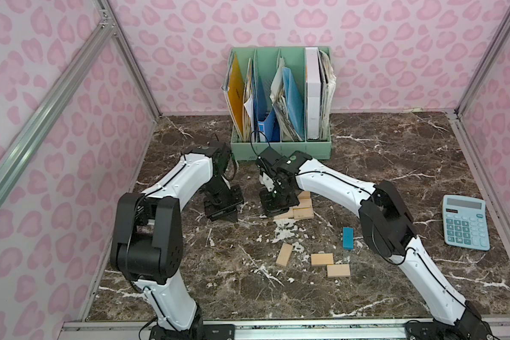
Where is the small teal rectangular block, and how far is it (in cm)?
(349, 233), 91.6 cm
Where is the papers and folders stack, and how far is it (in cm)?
(270, 101), 95.7 cm
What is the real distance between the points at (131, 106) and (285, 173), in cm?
70.1
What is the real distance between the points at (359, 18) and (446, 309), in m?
0.802
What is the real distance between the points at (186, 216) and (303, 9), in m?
0.717
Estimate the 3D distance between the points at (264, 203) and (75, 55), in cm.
62.1
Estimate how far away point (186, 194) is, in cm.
58.0
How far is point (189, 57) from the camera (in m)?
1.086
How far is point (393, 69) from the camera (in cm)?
113.2
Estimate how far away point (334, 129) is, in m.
1.182
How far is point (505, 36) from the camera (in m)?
0.988
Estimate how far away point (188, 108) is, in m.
1.266
